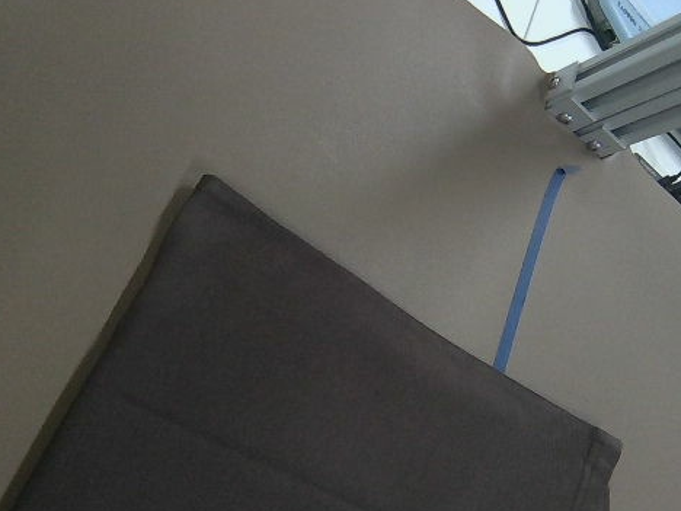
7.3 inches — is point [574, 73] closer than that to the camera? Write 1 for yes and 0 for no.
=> 0
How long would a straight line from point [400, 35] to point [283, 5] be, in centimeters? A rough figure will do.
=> About 8 centimeters.
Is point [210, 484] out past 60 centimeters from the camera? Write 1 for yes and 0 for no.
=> 0
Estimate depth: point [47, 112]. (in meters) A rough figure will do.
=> The camera is 0.30 meters from point [47, 112].
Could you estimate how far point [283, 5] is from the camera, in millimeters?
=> It's 371 millimeters away.
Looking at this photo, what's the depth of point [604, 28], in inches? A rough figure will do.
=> Maybe 27 inches.
